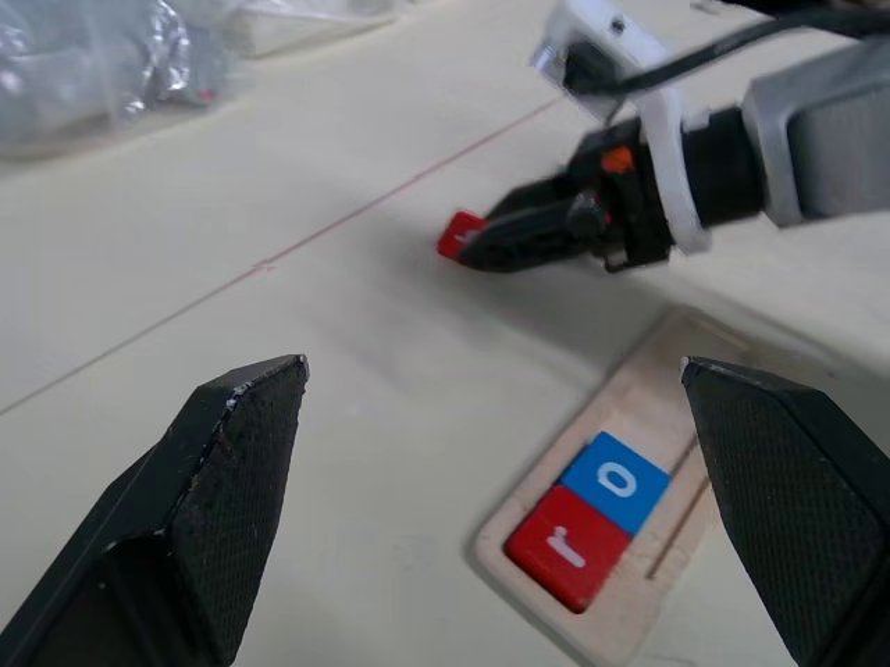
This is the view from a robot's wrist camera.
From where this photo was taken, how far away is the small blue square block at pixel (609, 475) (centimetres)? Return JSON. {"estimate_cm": 20.0}
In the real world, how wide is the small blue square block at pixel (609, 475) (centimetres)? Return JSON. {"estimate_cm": 3.1}
